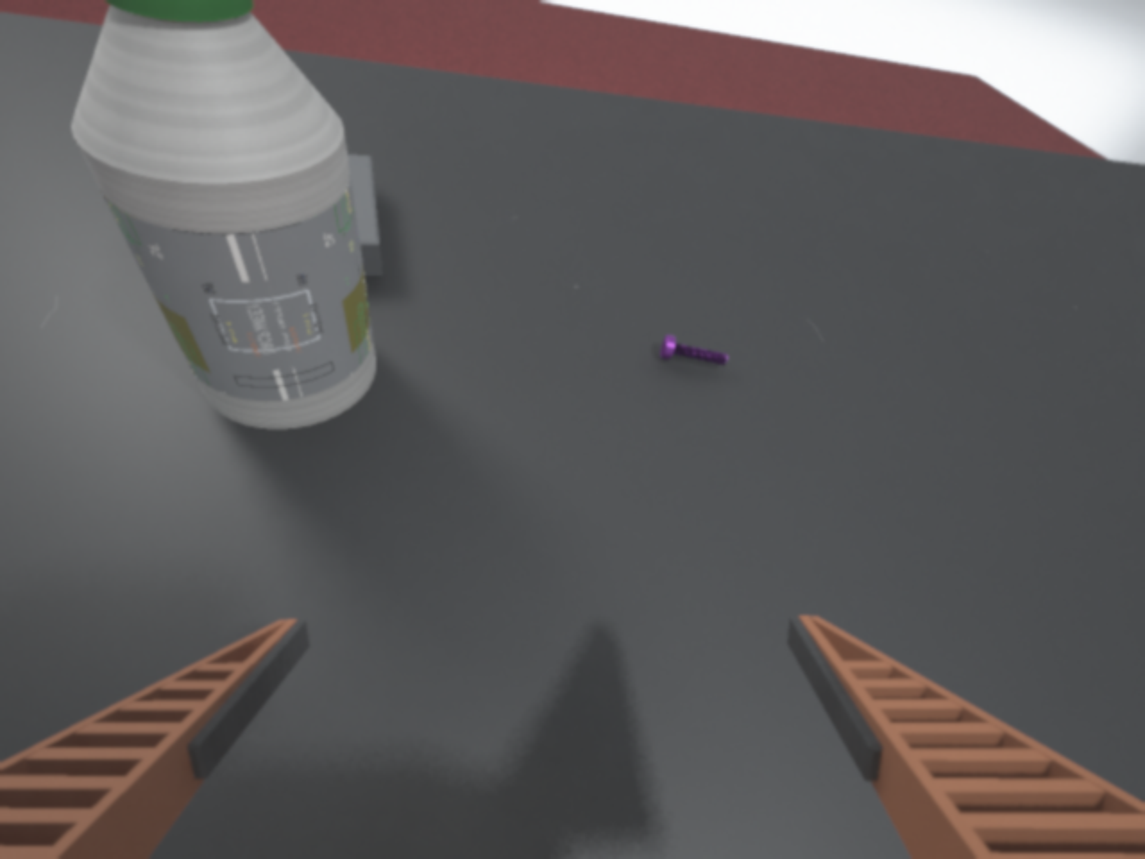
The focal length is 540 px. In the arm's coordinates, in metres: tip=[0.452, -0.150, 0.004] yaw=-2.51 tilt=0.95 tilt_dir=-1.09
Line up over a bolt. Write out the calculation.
Bolt: pixel (689, 353)
Where the gripper would land, going straight down: (518, 698)
Offset right in the picture ≈ 0.068 m
Offset up in the picture ≈ 0.149 m
Picture right, in the arm's axes = (cos(yaw), sin(yaw)) = (cos(-2.51), sin(-2.51)) = (-0.807, -0.590)
Picture up, in the arm's axes = (-sin(yaw), cos(yaw)) = (0.590, -0.807)
Move = offset right · picture right + offset up · picture up = 0.068 · (-0.807, -0.590) + 0.149 · (0.590, -0.807) = (0.033, -0.160) m
New position = tip + move = (0.452, -0.150) + (0.033, -0.160) = (0.485, -0.310) m
Length of the move = √(0.033² + (-0.160)²) = 0.163 m
Already lined up (within 0.02 m)? 0.163 ≥ 0.02, so no
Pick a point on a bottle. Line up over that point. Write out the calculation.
Bottle: pixel (231, 206)
Where the gripper would land, going straight down: (518, 698)
Offset right in the picture ≈ -0.085 m
Offset up in the picture ≈ 0.087 m
Picture right, in the arm's axes = (cos(yaw), sin(yaw)) = (cos(-2.51), sin(-2.51)) = (-0.807, -0.590)
Picture up, in the arm's axes = (-sin(yaw), cos(yaw)) = (0.590, -0.807)
Move = offset right · picture right + offset up · picture up = -0.085 · (-0.807, -0.590) + 0.087 · (0.590, -0.807) = (0.120, -0.020) m
New position = tip + move = (0.452, -0.150) + (0.120, -0.020) = (0.572, -0.170) m
Length of the move = √(0.120² + (-0.020)²) = 0.122 m
Already lined up (within 0.02 m)? 0.122 ≥ 0.02, so no
